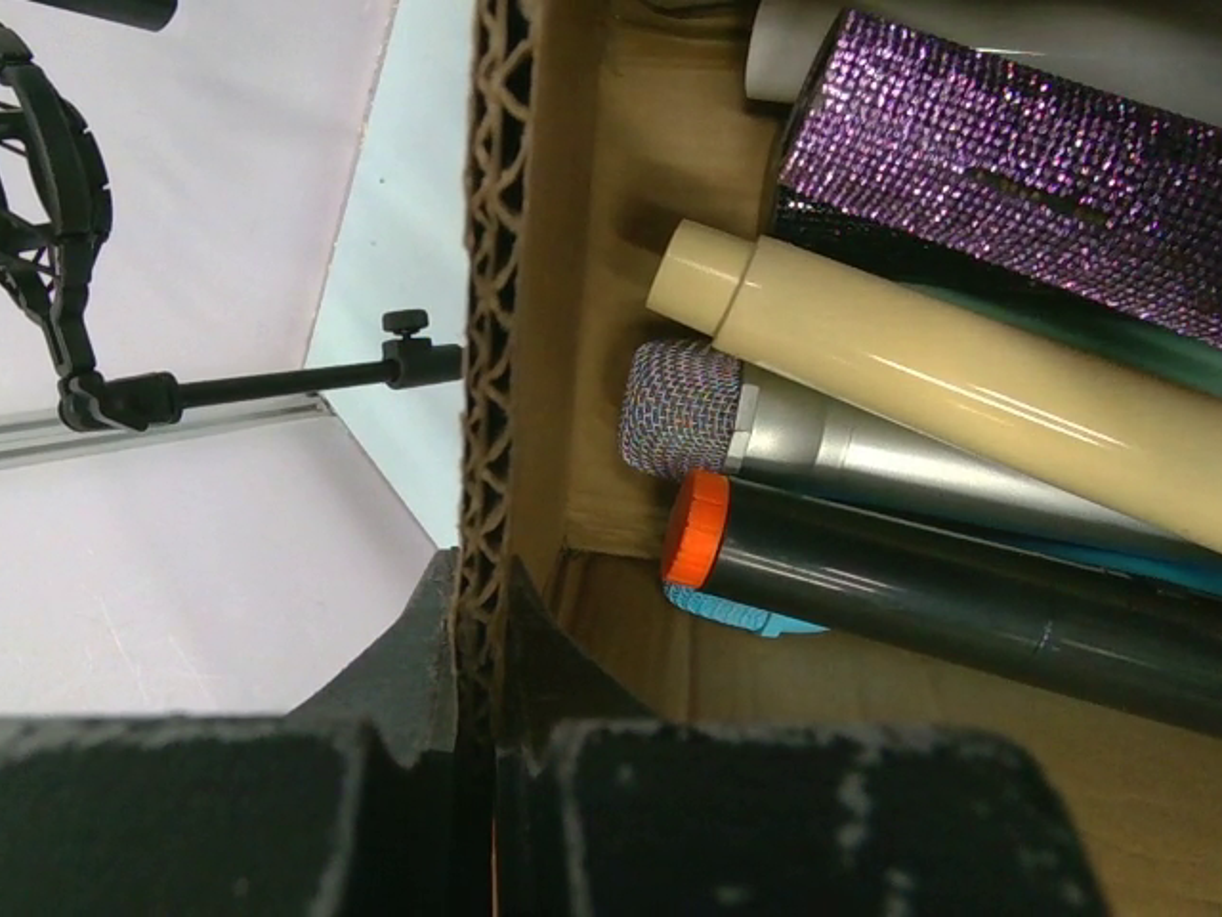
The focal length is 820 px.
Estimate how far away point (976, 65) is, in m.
0.175
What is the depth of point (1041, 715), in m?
0.237
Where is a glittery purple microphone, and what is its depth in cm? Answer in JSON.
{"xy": [984, 180], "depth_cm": 17.8}
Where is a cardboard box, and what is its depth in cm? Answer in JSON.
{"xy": [619, 132], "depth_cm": 23.2}
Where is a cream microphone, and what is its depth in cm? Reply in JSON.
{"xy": [1163, 453], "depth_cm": 19.4}
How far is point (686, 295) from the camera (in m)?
0.215
